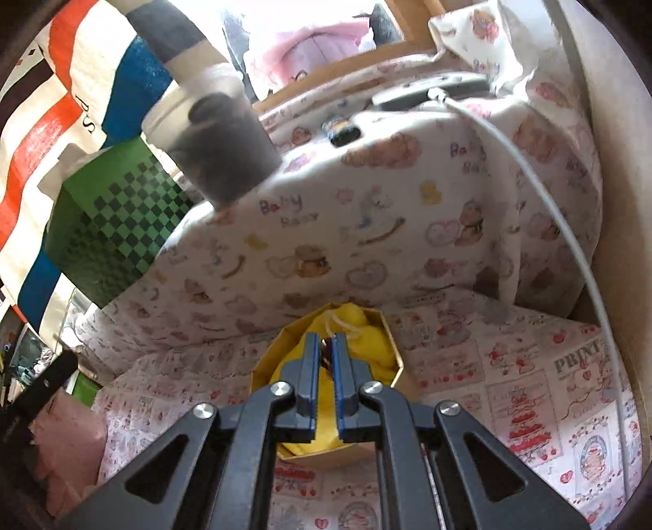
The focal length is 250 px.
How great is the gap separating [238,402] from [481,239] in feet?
0.90

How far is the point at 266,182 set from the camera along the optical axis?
173 mm

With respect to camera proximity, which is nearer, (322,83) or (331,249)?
(331,249)

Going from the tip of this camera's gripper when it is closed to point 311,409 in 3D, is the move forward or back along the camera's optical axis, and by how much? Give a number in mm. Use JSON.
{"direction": "back", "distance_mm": 57}

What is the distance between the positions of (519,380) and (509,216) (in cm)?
11.8

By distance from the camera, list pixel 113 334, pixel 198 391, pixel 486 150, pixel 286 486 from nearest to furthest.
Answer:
pixel 486 150
pixel 286 486
pixel 198 391
pixel 113 334

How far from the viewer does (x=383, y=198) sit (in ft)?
0.50

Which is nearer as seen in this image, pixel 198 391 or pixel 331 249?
pixel 331 249

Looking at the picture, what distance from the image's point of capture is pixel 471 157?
0.13 meters

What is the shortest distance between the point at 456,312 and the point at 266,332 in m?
0.20

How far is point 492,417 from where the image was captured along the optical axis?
0.12 meters

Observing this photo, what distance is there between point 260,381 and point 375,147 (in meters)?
0.20

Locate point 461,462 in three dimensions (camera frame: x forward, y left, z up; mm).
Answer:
(42, -34, -47)

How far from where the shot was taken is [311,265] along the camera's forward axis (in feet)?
0.68

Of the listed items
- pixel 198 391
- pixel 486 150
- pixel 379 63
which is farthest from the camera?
pixel 198 391

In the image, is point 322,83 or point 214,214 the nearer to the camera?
point 214,214

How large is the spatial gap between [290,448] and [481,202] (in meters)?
0.22

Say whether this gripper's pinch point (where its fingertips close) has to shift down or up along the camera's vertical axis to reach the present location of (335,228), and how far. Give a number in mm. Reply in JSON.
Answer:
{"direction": "up", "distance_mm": 69}

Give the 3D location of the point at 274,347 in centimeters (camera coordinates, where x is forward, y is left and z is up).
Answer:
(20.7, 4.3, -6.3)

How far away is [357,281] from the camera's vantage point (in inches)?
8.51

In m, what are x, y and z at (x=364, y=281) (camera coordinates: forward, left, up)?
(0.216, -0.034, -0.006)

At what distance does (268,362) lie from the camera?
20.2 cm

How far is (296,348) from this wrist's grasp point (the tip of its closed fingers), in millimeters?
81

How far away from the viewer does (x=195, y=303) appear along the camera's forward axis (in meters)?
0.26

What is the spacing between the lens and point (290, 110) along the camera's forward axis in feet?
0.69

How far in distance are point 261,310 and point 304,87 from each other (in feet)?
0.84

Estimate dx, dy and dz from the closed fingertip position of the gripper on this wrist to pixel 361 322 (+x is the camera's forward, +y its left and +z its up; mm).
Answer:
(40, -24, 4)
